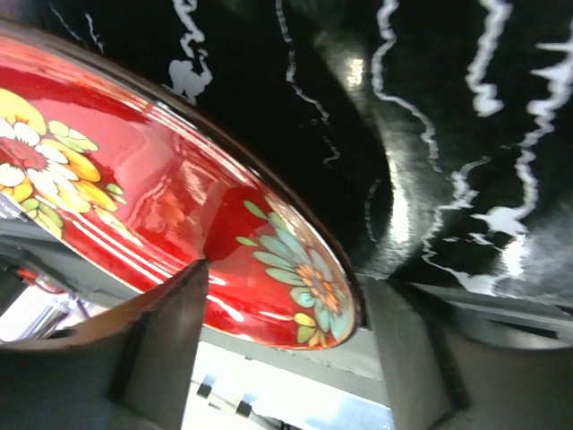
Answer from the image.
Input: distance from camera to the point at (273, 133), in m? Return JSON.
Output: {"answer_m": 0.086}
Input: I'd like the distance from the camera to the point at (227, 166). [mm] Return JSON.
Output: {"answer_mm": 87}
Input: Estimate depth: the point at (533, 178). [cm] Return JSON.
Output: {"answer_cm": 6.7}
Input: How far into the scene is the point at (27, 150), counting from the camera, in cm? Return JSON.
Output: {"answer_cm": 12.8}
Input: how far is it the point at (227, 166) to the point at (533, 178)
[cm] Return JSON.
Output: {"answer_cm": 6.6}
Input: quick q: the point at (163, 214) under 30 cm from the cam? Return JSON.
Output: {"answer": true}
